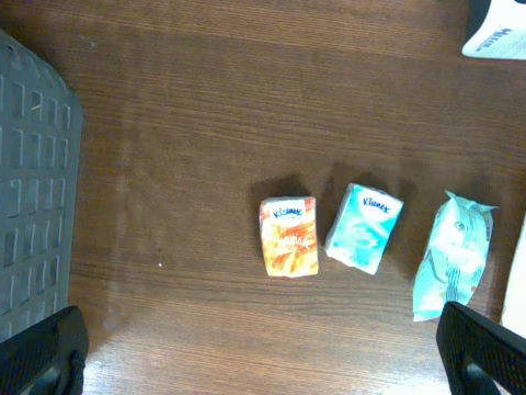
Prompt: the move, not forward, that aims the claw at the white barcode scanner?
1: left by 22 cm, up by 7 cm
2: right by 22 cm, down by 7 cm
3: left by 22 cm, down by 7 cm
4: right by 22 cm, up by 7 cm
Response: 4

Prompt: Please estimate how far the orange pack near (287, 213) lies ahead of the gripper tips along its pointing axis.
1: 23 cm
2: 14 cm
Response: 1

Prompt: Does the teal tissue pack near (369, 209) appear on the right-hand side relative to the gripper?
1: No
2: Yes
Response: 2

Prompt: Check whether the end effector's approach axis comes within 5 cm of the orange pack near (287, 213).
1: Yes
2: No
Response: 2

Prompt: The teal tissue pack near (369, 209) — how far ahead of the fingertips along the approach axis?
1: 23 cm
2: 50 cm
3: 107 cm
Response: 1

Prompt: In the direction the gripper is pointing, how far off is the white barcode scanner?
1: 50 cm
2: 96 cm
3: 26 cm
4: 14 cm
Response: 3

